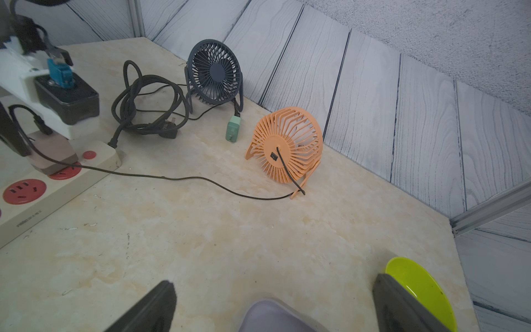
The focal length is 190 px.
tip-to-pink plug adapter offset: left 0.274 m, up 0.007 m, forward 0.160 m
range to the loose green plug from gripper tips: 0.359 m
fingers to the orange desk fan forward along the gripper's pointing direction: 0.260 m
the orange desk fan sideways distance from gripper: right 0.036 m
